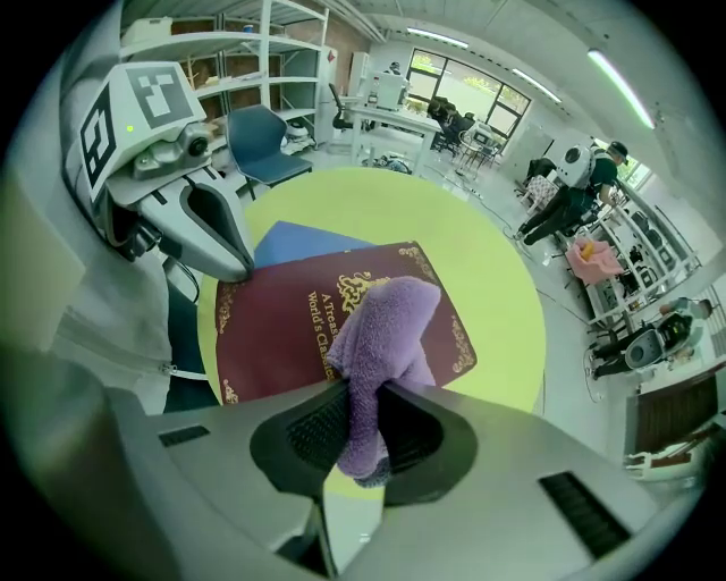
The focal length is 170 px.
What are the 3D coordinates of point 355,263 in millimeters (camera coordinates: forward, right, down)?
(171, -12, -30)

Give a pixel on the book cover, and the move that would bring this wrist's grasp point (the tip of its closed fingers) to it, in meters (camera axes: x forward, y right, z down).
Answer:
(285, 330), offset (0.025, -0.061, -0.022)

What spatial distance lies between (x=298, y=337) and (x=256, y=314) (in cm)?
4.4

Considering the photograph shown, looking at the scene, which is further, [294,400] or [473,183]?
[473,183]

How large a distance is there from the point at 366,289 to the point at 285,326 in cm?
7.9

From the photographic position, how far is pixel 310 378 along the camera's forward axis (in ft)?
0.393

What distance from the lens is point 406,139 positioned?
3.844ft

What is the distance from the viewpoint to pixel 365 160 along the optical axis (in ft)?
6.392

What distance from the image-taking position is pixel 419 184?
38.8cm

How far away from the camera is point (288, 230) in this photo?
240mm

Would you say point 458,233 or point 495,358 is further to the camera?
point 458,233

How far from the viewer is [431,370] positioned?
131mm

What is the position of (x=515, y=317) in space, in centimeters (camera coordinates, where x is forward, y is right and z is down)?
(24.3, 25.9, 4.2)

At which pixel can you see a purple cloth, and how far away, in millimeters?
(386, 323), 94 millimeters

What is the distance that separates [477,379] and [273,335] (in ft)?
0.790

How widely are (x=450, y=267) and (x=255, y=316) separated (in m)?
0.280

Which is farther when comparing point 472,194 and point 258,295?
point 472,194

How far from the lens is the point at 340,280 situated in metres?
0.160

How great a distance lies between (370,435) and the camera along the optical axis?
86 mm
